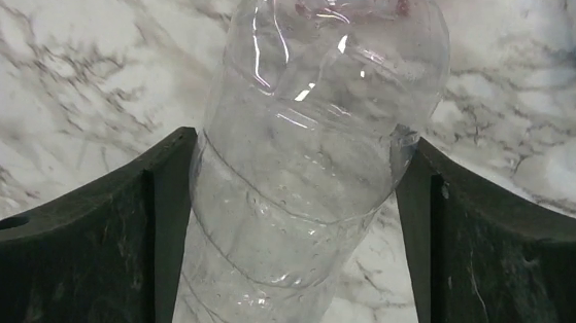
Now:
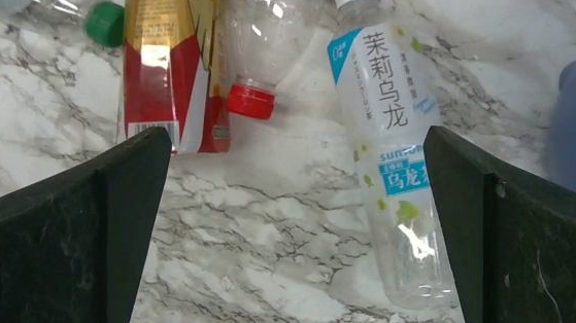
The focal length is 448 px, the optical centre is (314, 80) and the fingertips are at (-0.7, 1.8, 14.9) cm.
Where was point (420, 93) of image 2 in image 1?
out of view
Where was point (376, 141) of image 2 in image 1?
out of view
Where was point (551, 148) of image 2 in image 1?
out of view
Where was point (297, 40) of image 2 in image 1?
out of view
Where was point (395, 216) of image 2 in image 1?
out of view
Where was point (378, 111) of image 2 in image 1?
out of view
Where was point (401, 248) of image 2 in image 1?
out of view
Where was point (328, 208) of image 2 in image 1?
[522, 89]
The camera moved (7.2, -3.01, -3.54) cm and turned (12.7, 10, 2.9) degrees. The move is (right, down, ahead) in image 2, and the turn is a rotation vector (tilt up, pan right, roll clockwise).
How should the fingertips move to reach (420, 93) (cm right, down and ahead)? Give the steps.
Same point in image 1: out of view, so can't triangulate
Depth ≈ 27.4 cm
Right of the camera = (x - centre x) · depth / focal length = (420 - 314) · 27.4 / 448 = 6.5 cm
Down from the camera = (y - centre y) · depth / focal length = (93 - 80) · 27.4 / 448 = 0.8 cm
From the fingertips = (right, down, depth) - fingertips = (6.5, 0.8, 27.4) - (-0.7, 1.8, 14.9) = (7.2, -1.0, 12.5) cm
Is that point where the fingertips would close? no
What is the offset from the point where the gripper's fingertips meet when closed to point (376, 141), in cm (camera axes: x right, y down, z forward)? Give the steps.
Same point in image 1: out of view, so can't triangulate
Depth ≈ 27.0 cm
Right of the camera = (x - centre x) · depth / focal length = (376 - 314) · 27.0 / 448 = 3.7 cm
Down from the camera = (y - centre y) · depth / focal length = (141 - 80) · 27.0 / 448 = 3.7 cm
From the fingertips = (right, down, depth) - fingertips = (3.7, 3.7, 27.0) - (-0.7, 1.8, 14.9) = (4.4, 1.9, 12.1) cm
Is that point where the fingertips would close? no
